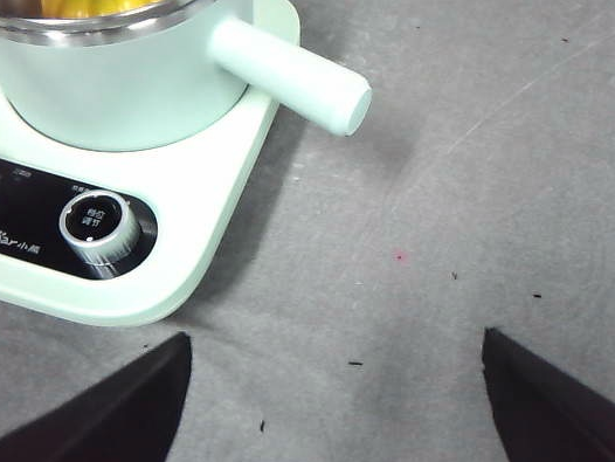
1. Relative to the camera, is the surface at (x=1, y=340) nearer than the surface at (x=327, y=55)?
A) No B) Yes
B
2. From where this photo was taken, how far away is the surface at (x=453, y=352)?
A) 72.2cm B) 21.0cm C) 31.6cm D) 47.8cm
C
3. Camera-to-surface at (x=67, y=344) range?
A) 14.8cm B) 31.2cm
B
